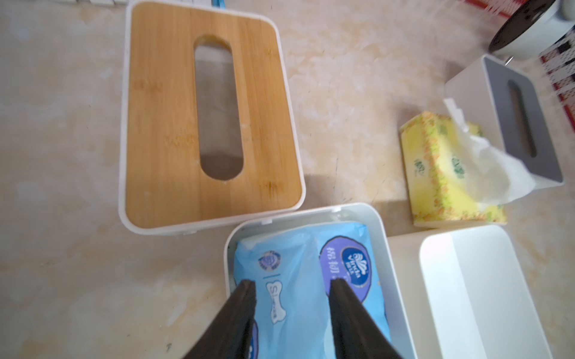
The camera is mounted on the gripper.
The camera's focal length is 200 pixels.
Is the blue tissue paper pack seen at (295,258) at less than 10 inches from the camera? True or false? true
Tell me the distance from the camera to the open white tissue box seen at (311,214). about 6.0 inches
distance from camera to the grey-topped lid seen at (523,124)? about 11.3 inches
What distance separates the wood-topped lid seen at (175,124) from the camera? about 5.6 inches
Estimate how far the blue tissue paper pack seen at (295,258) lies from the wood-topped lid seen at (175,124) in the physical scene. about 4.8 inches
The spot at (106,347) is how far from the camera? about 5.6 inches
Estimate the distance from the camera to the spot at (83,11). about 7.8 inches
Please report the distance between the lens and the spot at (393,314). about 6.1 inches
